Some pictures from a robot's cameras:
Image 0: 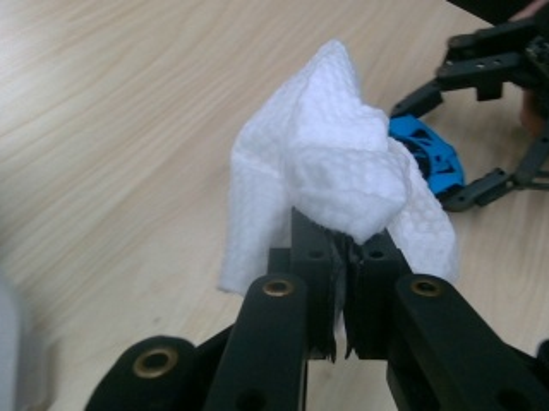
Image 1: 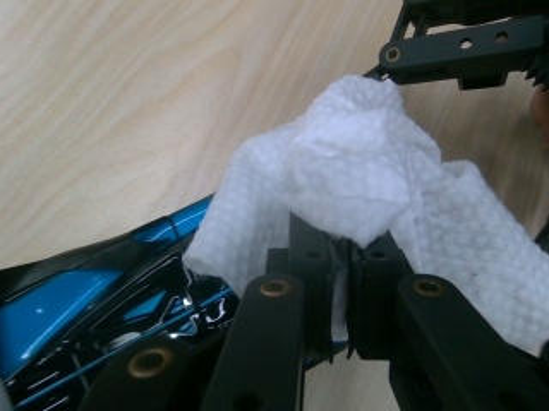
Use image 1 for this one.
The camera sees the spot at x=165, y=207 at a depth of 14.4 cm.
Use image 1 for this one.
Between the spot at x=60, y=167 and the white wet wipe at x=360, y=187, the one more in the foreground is the white wet wipe at x=360, y=187.
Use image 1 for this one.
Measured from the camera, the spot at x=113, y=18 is 16.8 cm away.
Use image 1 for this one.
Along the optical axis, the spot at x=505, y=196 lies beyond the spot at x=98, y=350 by 6.9 cm.
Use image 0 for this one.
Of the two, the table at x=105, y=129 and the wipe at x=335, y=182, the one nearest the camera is the wipe.
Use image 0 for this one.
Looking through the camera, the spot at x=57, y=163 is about 21.4 cm away.
